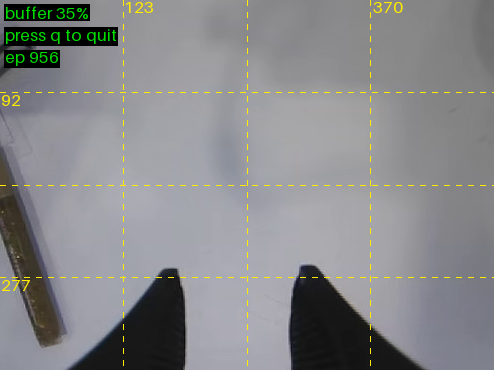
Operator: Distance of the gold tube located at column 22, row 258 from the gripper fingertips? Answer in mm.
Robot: 231 mm.
